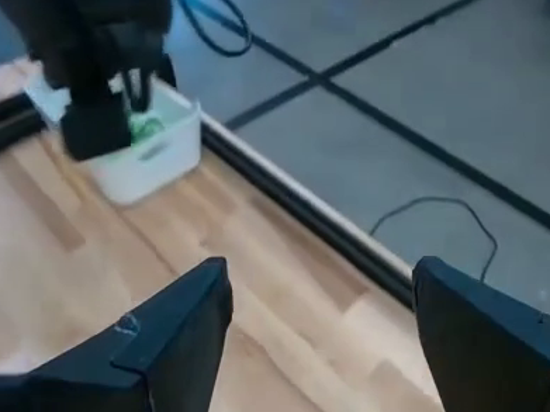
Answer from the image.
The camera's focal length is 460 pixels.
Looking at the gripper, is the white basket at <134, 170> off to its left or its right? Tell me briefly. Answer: Left.
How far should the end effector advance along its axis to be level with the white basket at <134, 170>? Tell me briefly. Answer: Something like 14.8 inches.
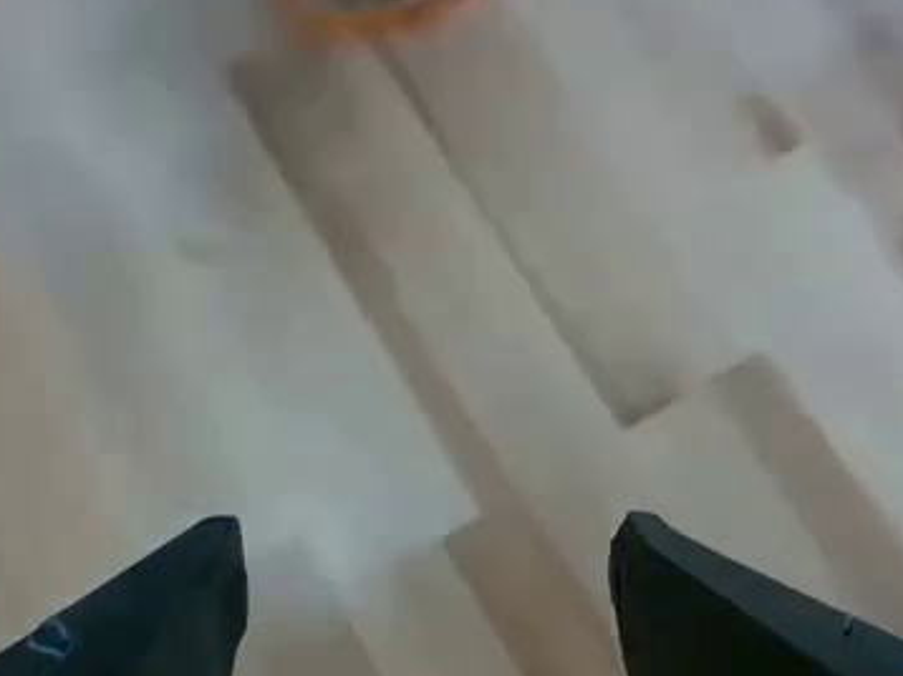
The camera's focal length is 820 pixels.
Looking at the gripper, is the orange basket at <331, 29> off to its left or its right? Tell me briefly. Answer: Left.
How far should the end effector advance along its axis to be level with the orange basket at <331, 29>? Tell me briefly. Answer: Something like 7.1 inches.
